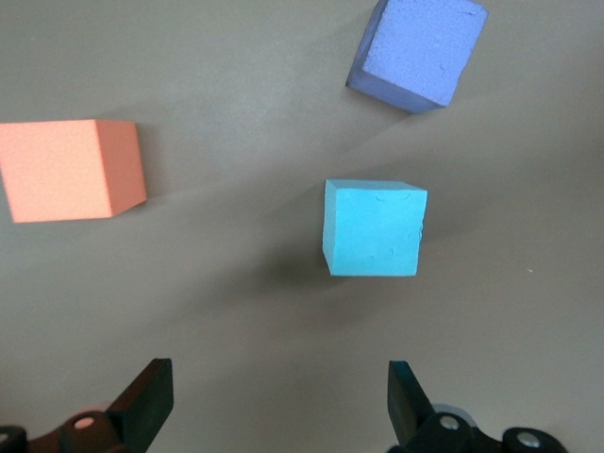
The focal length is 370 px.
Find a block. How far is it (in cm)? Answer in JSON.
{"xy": [68, 170], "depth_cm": 21.7}
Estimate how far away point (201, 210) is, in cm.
29.0
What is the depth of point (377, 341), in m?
0.33
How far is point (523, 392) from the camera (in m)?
0.35
